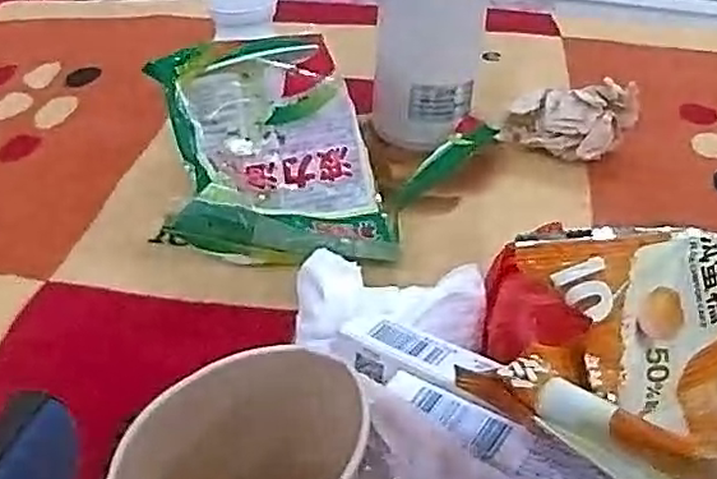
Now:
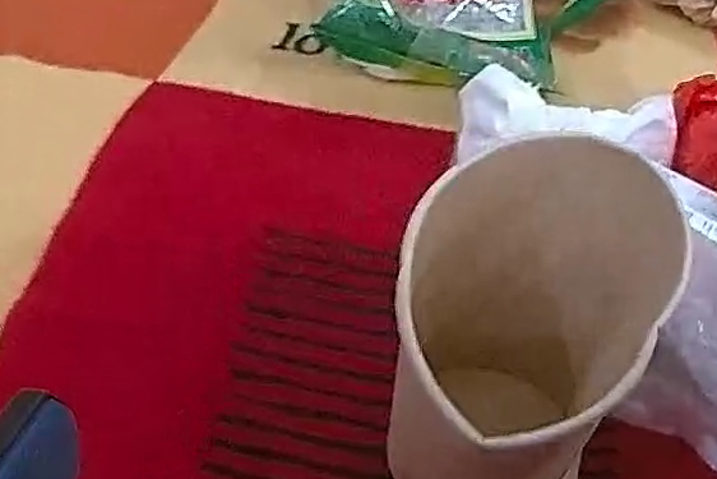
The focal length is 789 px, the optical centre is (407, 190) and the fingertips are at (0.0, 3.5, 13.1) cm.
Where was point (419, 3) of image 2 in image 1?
[271, 189]
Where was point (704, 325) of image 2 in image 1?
out of view
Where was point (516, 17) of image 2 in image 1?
[360, 193]
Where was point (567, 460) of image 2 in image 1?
out of view
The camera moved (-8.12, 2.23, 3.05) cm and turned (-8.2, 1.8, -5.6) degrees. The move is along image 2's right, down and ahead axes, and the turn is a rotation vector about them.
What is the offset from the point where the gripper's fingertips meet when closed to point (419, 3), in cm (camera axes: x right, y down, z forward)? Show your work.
Match in image 1: (271, 189)
Lens distortion: small
Corrected for the turn = (271, 189) rotated by (8.2, -1.8, 5.6) degrees = (250, 60)
Shift in x = 250 - 419 = -169 px
Pixels from centre = 250 - 407 = -157 px
Depth = (focal length * move right - pixels from centre * move ahead) / shift = (789 * (-8.12) - (-157) * 3.05) / (-169) = (-6406.68 - (-478.85)) / (-169) = -5927.83 / (-169) = 35.1 cm
Right of the camera: about 0.5 cm
Down from the camera: about -8.5 cm
Offset = (right, down, depth) - fingertips = (0.5, -8.5, 35.1) - (0.0, 3.5, 13.1) = (0.5, -12.0, 22.0) cm
Would closing now pinch that exact spot? no
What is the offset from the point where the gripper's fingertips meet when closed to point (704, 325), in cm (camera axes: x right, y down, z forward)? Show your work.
Match in image 1: out of view, so can't triangulate
Depth: about 19.0 cm
Right of the camera: about 7.6 cm
Down from the camera: about 3.5 cm
Offset = (right, down, depth) - fingertips = (7.6, 3.5, 19.0) - (0.0, 3.5, 13.1) = (7.6, 0.0, 5.9) cm
Would closing now pinch that exact spot? no
